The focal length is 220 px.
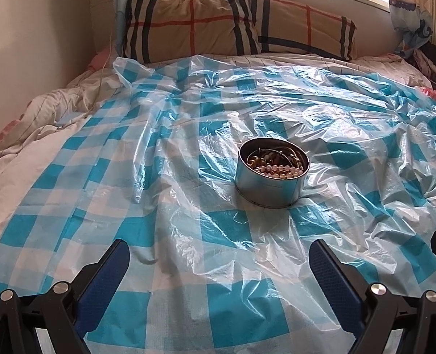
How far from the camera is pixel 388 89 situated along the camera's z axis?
1.954 ft

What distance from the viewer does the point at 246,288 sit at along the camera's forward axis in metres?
0.167

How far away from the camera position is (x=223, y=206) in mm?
276

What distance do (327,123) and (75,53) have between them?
46.23 inches

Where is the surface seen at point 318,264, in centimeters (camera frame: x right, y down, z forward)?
(5.0, 4.4, 9.7)

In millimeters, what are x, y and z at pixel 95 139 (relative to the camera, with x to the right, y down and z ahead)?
(-241, -75, 391)

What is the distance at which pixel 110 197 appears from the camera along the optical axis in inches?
11.57

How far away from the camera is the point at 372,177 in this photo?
0.286 m

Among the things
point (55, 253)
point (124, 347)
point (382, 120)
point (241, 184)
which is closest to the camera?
point (124, 347)

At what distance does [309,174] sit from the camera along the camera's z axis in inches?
12.92

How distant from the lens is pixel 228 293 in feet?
0.536

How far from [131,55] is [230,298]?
41.83 inches

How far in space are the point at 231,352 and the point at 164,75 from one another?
2.803 ft

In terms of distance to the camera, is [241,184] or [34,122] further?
[34,122]

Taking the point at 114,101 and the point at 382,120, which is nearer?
the point at 382,120

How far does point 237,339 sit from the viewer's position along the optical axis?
5.20 inches

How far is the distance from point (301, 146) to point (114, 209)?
12.71 inches
